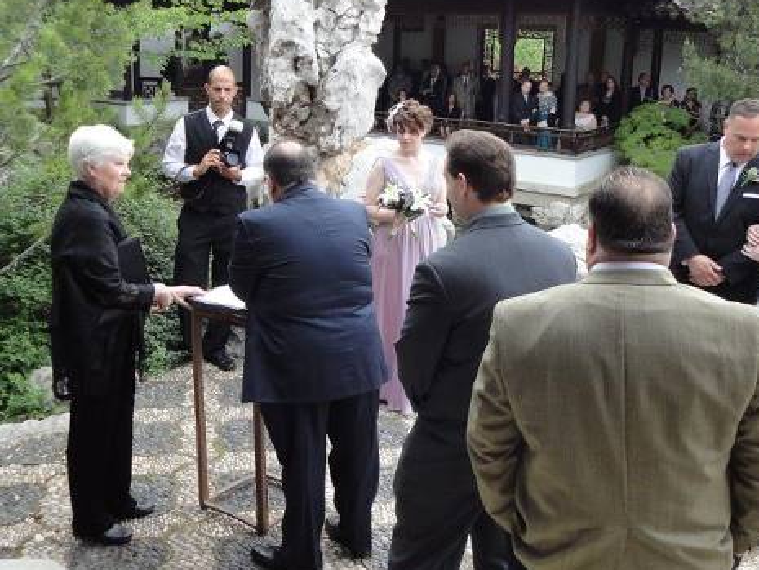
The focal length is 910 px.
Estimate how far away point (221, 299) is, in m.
3.86
